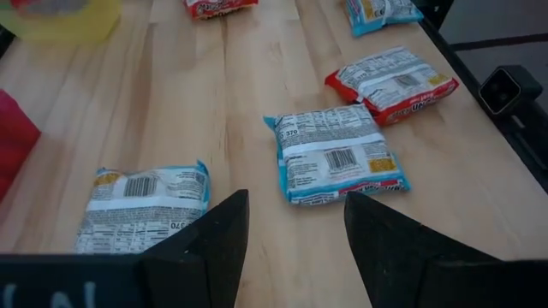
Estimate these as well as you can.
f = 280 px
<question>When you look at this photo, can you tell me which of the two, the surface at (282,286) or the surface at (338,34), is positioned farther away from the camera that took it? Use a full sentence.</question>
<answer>Checking the surface at (282,286) against the surface at (338,34), the farther from the camera turns out to be the surface at (338,34).</answer>
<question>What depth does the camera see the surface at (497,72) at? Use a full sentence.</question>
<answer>Relative to the camera, the surface at (497,72) sits at a depth of 0.339m.</answer>
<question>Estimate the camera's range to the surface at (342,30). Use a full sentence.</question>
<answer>The surface at (342,30) appears at a camera distance of 0.482m.</answer>
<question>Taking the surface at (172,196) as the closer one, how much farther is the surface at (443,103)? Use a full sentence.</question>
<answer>The distance from the camera to the surface at (443,103) minus the distance to the surface at (172,196) comes out to 0.100m.</answer>
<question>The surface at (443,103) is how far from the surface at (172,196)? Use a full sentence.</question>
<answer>Measured in 3D, the distance from the surface at (172,196) to the surface at (443,103) is 0.367m.</answer>
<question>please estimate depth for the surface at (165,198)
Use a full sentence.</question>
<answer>From where the picture was taken, the surface at (165,198) is about 0.276m away.</answer>
